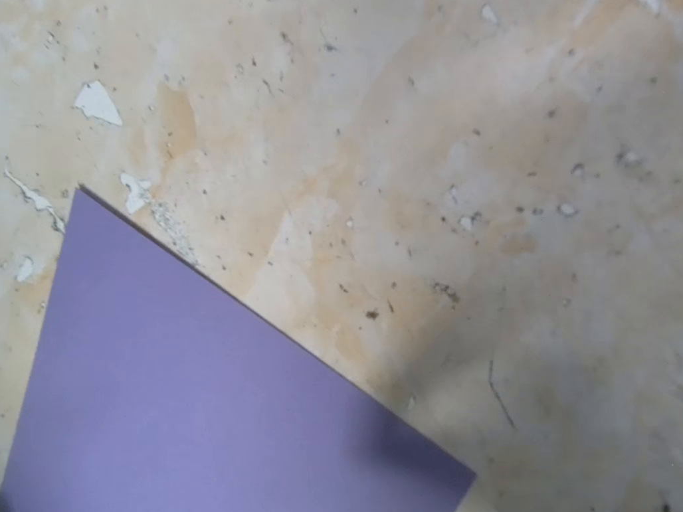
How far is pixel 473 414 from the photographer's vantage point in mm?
101

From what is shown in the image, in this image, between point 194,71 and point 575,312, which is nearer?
point 575,312

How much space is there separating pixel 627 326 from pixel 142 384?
13.9cm

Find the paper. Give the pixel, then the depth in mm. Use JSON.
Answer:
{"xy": [195, 424], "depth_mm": 137}

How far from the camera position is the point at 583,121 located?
9.2 centimetres

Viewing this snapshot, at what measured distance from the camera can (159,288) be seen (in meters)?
0.14

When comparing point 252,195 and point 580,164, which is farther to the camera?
point 252,195

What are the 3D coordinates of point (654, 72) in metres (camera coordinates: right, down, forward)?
(0.061, -0.033, 0.087)

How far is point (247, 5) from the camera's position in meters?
0.13

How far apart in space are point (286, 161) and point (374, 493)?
85 mm

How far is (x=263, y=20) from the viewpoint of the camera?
124 mm

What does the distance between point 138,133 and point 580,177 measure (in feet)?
0.41

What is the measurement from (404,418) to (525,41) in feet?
0.28

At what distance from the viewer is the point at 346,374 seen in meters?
0.12

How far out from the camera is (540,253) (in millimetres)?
95

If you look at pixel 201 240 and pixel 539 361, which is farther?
pixel 201 240

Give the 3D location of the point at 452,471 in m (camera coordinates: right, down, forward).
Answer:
(0.027, 0.049, 0.103)

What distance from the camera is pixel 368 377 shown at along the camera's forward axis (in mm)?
112
